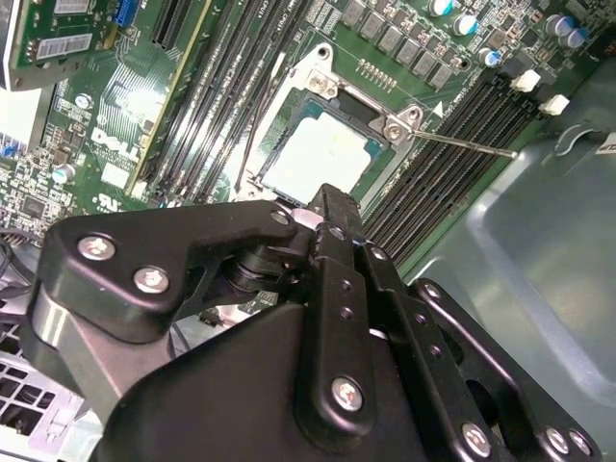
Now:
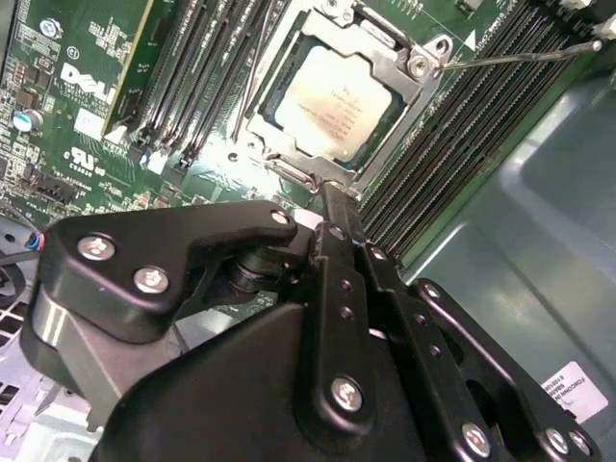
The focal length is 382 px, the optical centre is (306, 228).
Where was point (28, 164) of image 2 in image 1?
[62, 206]
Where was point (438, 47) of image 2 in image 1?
[411, 114]
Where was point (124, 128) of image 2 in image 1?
[145, 184]
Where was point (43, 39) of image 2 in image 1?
[77, 110]
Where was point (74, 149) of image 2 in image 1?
[101, 195]
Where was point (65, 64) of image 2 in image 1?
[95, 129]
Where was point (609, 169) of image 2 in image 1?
[547, 227]
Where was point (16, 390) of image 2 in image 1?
[53, 396]
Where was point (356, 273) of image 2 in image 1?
on the gripper
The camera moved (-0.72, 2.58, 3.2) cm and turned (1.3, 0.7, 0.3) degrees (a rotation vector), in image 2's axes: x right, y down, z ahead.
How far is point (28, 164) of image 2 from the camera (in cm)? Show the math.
In image 1: (62, 206)
Lens distortion: small
Without the rotation = (62, 206) rotated by (-1.3, -0.7, -0.3) degrees = (56, 216)
Parallax in y = 216 − 164 = 52 px
Pixels from centre = 216 − 228 = -12 px
Depth = (focal length × move down − pixels from centre × move ahead) ÷ parallax = (382 × 2.58 − (-12) × 3.2) ÷ 52 = (985.56 − (-38.4)) ÷ 52 = 1023.96 ÷ 52 = 19.7 cm
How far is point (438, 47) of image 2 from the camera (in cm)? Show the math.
In image 1: (411, 114)
Lens distortion: small
Without the rotation = (411, 114) rotated by (-1.3, -0.7, -0.3) degrees = (405, 123)
Parallax in y = 123 − 47 = 76 px
Pixels from centre = 123 − 228 = -105 px
Depth = (focal length × move down − pixels from centre × move ahead) ÷ parallax = (382 × 2.58 − (-105) × 3.2) ÷ 76 = (985.56 − (-336)) ÷ 76 = 1321.56 ÷ 76 = 17.4 cm
